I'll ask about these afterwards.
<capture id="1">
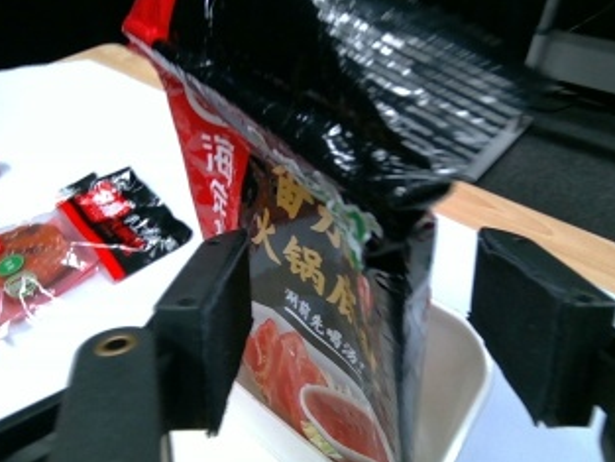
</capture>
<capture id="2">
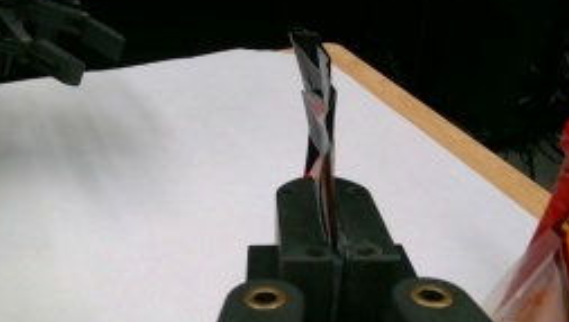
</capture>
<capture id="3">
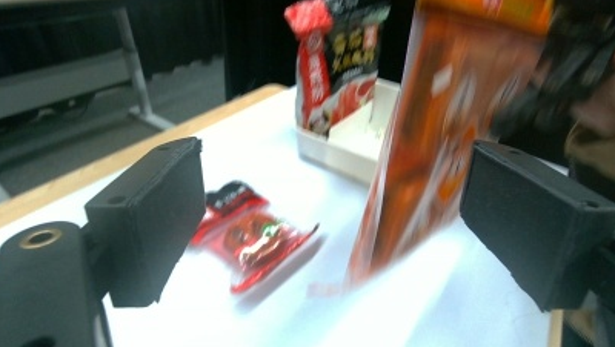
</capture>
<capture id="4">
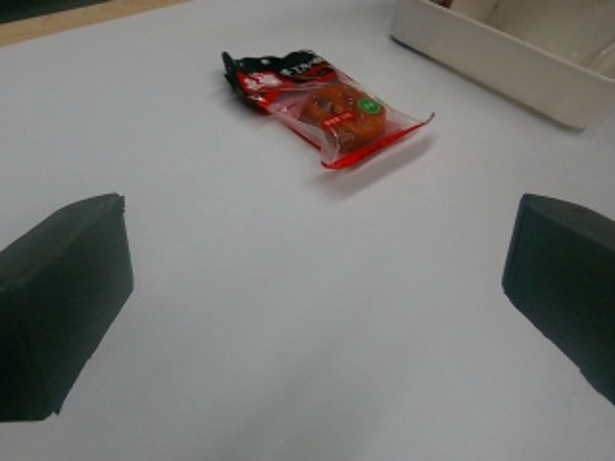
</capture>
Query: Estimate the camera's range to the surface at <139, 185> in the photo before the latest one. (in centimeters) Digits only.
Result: 7.4
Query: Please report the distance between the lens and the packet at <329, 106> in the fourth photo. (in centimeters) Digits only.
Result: 29.9
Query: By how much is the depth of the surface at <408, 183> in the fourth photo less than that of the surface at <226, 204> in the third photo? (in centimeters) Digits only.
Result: 10.7
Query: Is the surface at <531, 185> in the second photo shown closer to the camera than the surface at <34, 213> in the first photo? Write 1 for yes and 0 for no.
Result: 0
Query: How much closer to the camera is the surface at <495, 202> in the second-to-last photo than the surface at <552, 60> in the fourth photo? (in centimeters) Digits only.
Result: 25.6
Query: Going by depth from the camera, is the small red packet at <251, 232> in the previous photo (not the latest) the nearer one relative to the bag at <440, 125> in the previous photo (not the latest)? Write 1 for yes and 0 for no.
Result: 0
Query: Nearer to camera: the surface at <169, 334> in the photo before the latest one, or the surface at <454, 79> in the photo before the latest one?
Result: surface at <454, 79> in the photo before the latest one
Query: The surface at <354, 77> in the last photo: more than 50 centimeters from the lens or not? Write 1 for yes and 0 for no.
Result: 0
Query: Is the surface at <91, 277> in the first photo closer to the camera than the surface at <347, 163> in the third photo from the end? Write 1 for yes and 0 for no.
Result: 1
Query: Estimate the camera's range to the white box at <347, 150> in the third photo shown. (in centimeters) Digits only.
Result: 42.9
